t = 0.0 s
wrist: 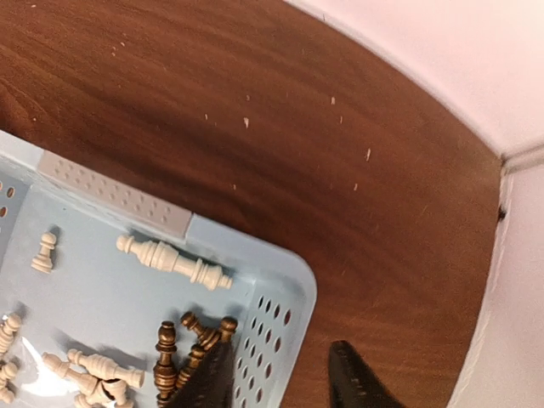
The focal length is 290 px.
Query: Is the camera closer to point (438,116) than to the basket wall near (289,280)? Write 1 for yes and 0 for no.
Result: 0
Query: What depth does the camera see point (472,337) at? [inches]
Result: About 10.1 inches
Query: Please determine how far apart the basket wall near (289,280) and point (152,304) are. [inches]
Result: About 4.2 inches
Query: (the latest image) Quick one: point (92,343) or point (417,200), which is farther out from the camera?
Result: Point (417,200)
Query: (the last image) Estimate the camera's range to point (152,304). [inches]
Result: About 6.9 inches
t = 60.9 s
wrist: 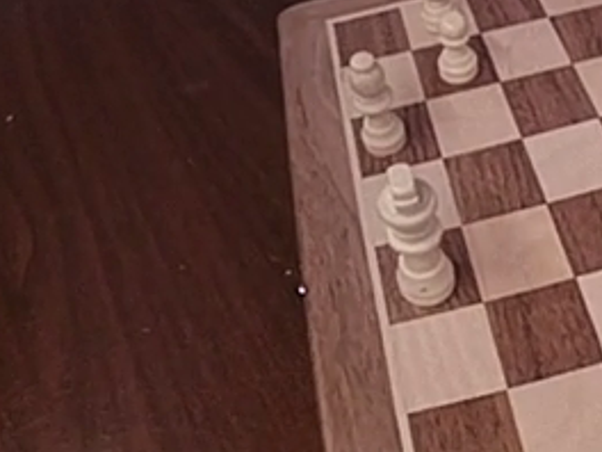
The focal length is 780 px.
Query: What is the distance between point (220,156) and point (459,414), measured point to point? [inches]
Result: About 6.6 inches
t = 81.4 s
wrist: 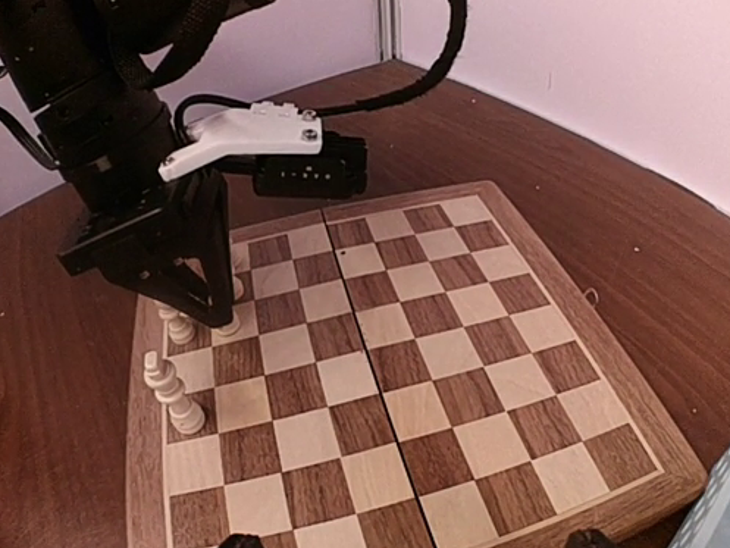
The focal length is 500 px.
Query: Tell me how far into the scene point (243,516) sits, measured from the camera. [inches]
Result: About 8.2 inches
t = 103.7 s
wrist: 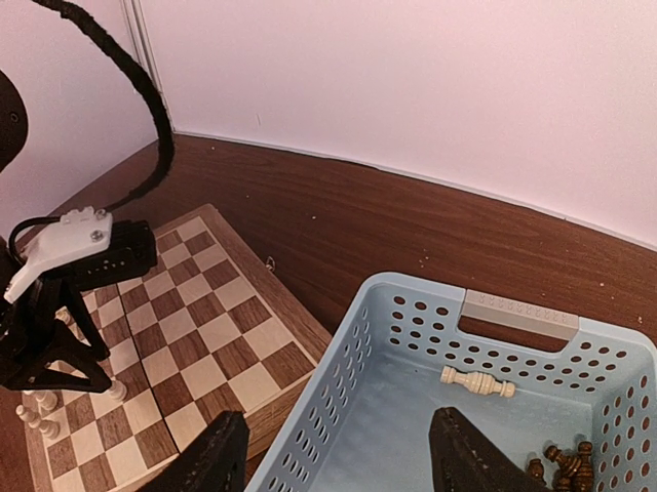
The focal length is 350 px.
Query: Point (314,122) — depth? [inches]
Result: About 21.1 inches
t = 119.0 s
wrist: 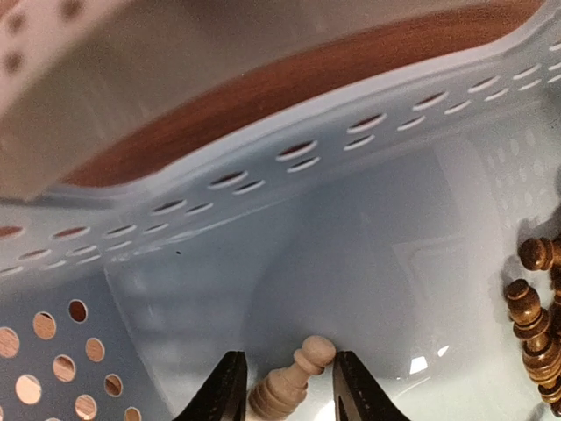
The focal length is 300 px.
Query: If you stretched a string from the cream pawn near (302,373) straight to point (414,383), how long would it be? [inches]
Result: About 1.7 inches
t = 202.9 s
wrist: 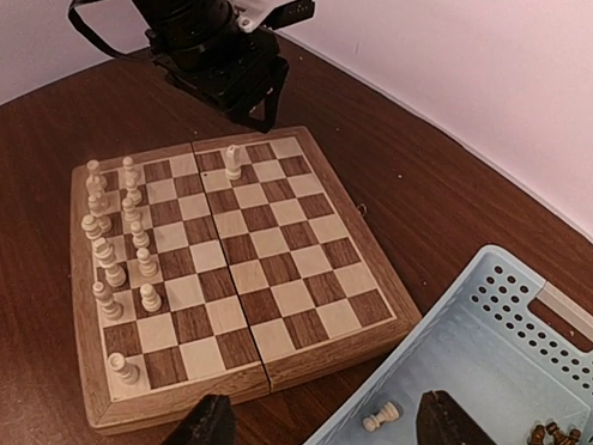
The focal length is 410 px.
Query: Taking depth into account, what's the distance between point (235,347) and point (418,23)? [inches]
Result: About 20.0 inches
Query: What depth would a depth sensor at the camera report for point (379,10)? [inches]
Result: About 22.5 inches
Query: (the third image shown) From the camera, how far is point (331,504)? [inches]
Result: About 8.3 inches
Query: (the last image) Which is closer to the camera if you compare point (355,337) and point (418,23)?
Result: Point (355,337)
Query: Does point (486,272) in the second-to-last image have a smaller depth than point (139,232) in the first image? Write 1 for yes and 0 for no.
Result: 1
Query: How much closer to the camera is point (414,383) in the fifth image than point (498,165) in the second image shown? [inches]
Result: 6.9 inches
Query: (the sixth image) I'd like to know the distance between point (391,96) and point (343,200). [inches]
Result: About 12.2 inches
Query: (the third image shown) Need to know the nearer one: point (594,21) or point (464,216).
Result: Point (464,216)
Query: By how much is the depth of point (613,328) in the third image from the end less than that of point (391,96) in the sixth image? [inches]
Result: 18.6 inches
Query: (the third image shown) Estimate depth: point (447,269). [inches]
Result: About 12.7 inches
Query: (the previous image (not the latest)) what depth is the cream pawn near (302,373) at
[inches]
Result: About 3.4 inches
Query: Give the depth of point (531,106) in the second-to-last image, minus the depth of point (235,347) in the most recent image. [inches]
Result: -9.0 inches
